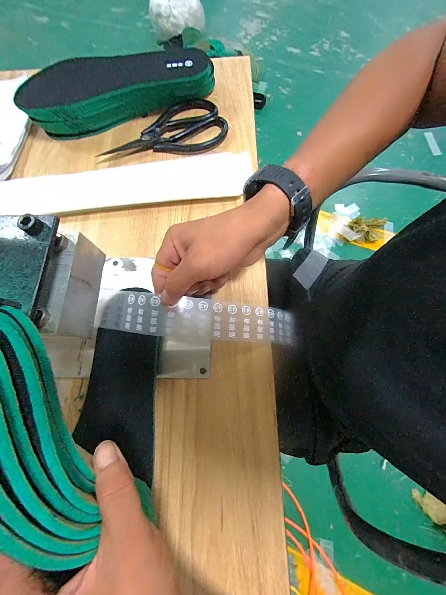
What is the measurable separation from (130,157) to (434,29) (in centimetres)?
34.3

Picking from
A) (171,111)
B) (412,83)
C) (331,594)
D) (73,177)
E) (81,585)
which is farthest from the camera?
(331,594)

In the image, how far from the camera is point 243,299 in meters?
0.257

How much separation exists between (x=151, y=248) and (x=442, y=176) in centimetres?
51.9

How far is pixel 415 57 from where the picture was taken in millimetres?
193

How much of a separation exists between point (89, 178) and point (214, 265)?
0.255 metres

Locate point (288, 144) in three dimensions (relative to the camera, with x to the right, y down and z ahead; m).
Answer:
(0.396, -0.926, 1.351)

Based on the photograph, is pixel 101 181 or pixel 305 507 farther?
pixel 305 507

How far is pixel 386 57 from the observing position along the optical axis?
196 millimetres

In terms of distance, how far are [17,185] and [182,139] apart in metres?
0.232

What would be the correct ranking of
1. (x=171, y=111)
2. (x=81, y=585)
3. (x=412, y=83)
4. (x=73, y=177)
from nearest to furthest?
(x=81, y=585) → (x=412, y=83) → (x=73, y=177) → (x=171, y=111)

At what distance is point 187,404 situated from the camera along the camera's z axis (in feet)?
0.757

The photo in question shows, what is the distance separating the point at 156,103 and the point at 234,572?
564 mm

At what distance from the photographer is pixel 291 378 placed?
0.405m

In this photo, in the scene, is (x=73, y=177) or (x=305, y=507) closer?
(x=73, y=177)

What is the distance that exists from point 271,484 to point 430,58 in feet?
1.325

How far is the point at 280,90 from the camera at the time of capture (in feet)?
4.907

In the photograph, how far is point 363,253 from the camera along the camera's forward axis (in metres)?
1.094

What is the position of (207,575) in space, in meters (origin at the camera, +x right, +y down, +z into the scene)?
(-0.013, 0.240, 0.193)

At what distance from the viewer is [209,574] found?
0.193 metres

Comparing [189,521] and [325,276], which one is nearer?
[189,521]

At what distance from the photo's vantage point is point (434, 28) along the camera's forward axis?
0.183 m

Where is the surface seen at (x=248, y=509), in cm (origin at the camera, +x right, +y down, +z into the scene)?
(2.3, 19.5, 20.5)
